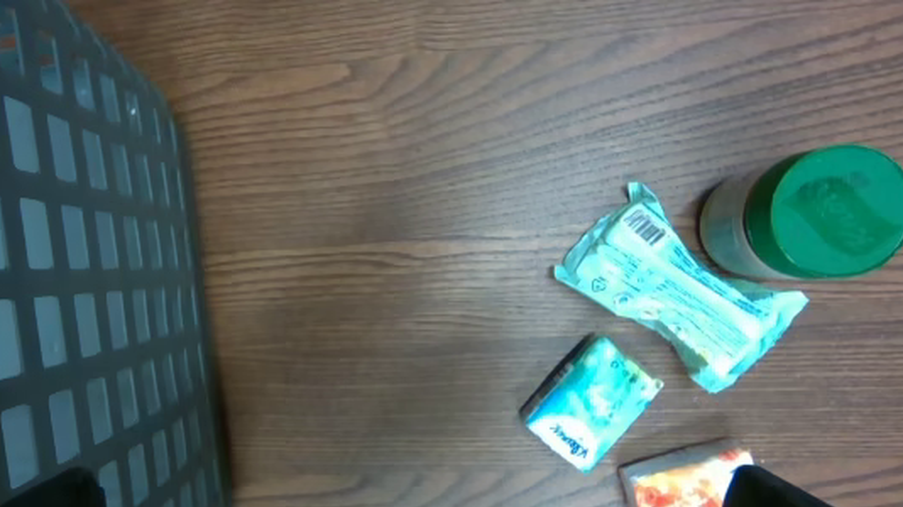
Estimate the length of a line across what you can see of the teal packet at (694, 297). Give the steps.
Physical size: about 12.4 cm
Opposite edges: (595, 224), (767, 350)
Size in the image = sqrt((767 - 595)^2 + (350 - 224)^2) = 213 px
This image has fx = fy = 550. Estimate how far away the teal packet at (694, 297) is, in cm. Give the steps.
Depth = focal length * physical size / size in the image = 550 * 12.4 / 213 = 32.0 cm
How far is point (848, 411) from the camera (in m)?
0.349
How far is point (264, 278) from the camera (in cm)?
38.7
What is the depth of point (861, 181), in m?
0.263
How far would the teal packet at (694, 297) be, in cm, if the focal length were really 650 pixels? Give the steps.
Depth = focal length * physical size / size in the image = 650 * 12.4 / 213 = 37.8 cm
